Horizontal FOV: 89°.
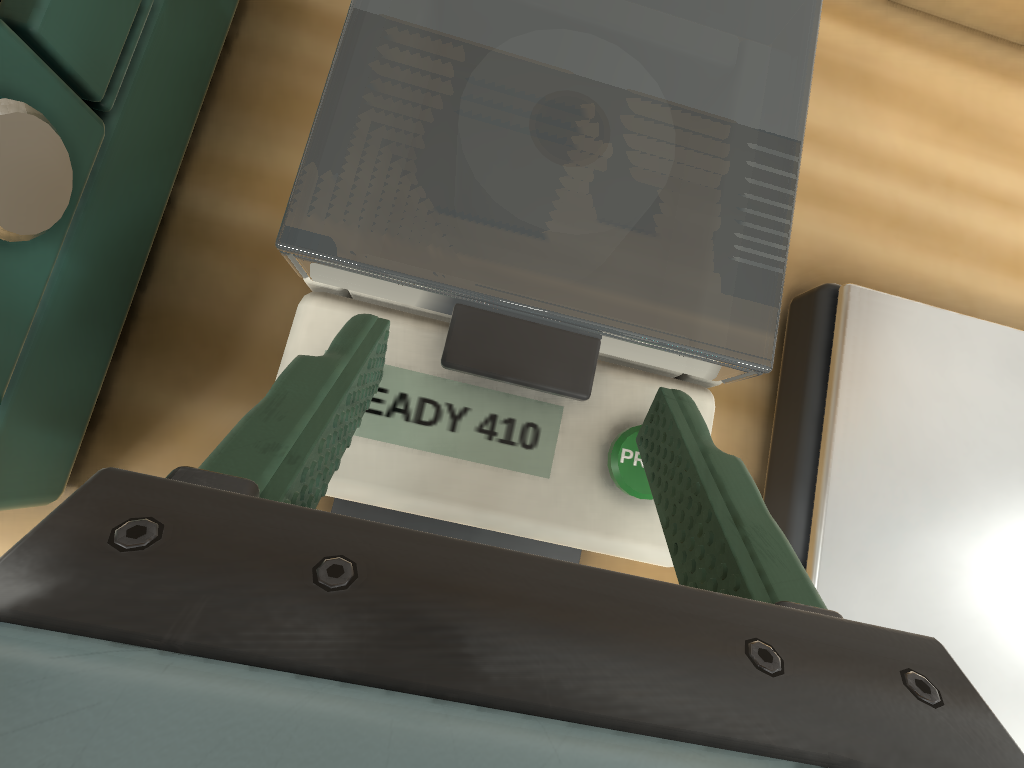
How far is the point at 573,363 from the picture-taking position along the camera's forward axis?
0.170 m

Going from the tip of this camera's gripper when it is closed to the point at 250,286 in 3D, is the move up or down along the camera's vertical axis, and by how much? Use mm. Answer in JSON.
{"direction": "up", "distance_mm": 52}

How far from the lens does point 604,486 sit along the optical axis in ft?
0.609

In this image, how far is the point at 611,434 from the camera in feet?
0.619

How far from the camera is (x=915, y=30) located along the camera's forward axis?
1.199ft

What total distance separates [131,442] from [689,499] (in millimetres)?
273

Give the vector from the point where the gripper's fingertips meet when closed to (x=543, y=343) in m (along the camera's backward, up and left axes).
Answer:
(-0.017, 0.013, -0.008)

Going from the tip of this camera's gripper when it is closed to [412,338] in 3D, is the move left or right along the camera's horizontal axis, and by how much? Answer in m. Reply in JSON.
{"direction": "left", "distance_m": 0.037}

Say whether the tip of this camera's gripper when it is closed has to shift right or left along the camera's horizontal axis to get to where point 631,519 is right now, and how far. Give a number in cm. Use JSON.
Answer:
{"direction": "right", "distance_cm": 4.0}

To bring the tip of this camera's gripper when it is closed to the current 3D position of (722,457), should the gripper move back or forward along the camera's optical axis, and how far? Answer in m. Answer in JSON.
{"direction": "back", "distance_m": 0.029}

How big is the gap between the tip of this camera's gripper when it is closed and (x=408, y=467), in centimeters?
5.3

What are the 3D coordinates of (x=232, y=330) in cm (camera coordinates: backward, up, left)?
(-27.7, 2.8, 14.8)

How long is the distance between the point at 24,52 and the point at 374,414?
0.169 metres

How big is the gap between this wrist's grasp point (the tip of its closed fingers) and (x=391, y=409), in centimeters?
5.2

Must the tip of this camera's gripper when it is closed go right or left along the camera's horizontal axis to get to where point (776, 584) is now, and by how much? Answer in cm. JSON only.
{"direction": "right", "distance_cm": 4.4}

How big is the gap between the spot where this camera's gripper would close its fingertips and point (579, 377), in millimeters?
26

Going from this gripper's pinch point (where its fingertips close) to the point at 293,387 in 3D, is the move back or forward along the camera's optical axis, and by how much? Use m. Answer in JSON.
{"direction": "back", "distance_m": 0.048}

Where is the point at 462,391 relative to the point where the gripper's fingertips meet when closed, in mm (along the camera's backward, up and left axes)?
(-30, -3, 20)

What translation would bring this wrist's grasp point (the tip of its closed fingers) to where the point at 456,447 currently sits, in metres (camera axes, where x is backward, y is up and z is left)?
(-0.027, -0.022, 0.021)

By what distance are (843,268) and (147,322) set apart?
1.329 feet
